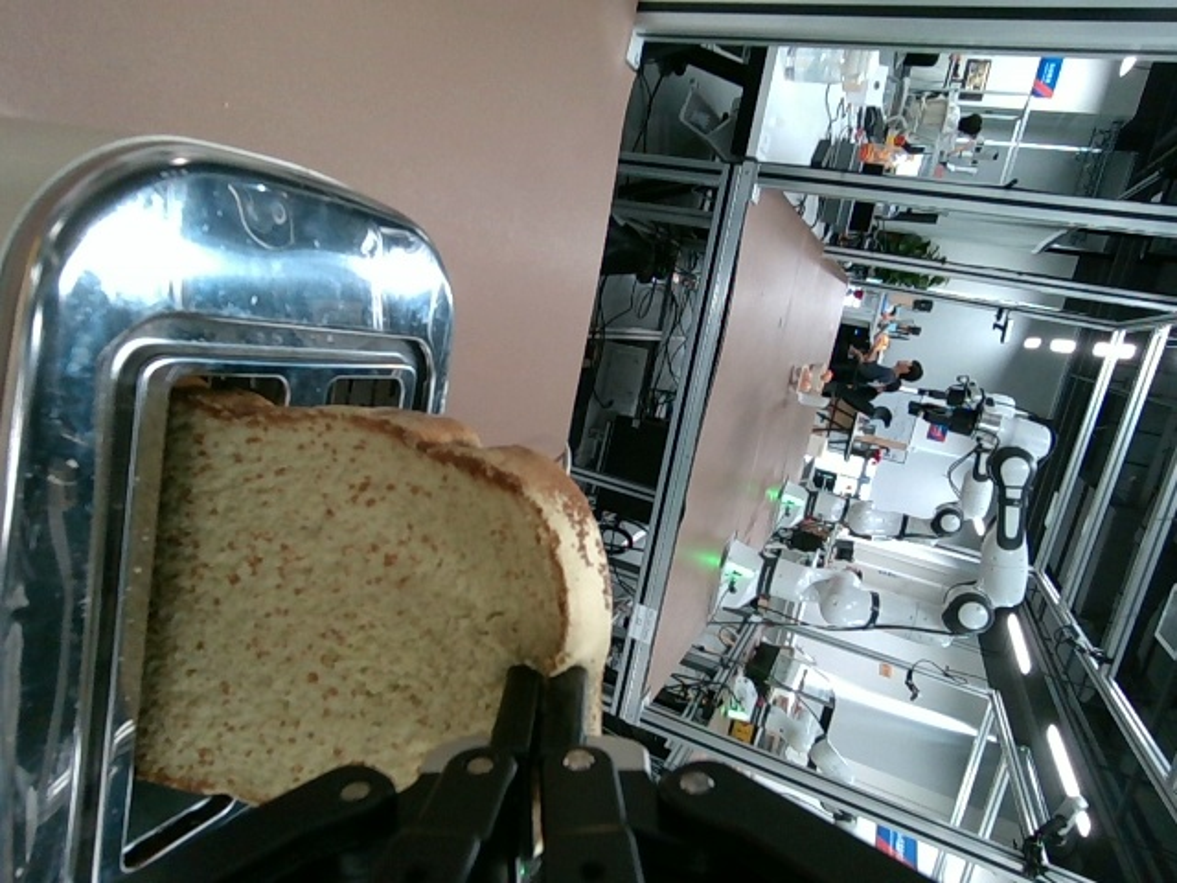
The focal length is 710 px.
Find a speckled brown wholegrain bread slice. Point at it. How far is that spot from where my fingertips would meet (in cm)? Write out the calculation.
Where the fingertips would meet: pixel (546, 703), depth: about 16.4 cm
Speckled brown wholegrain bread slice: pixel (350, 589), depth: about 16.7 cm
Forward = object depth - fingertip depth = 16.7 - 16.4 = 0.3 cm
Right of the fingertips: about -4.6 cm
Down from the fingertips: about -2.6 cm
Distance = sqrt(forward^2 + right^2 + down^2) = sqrt(0.3^2 + (-4.6)^2 + (-2.6)^2) = 5.3 cm
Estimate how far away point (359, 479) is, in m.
0.164
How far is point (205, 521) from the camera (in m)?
0.177
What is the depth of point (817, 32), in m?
0.656
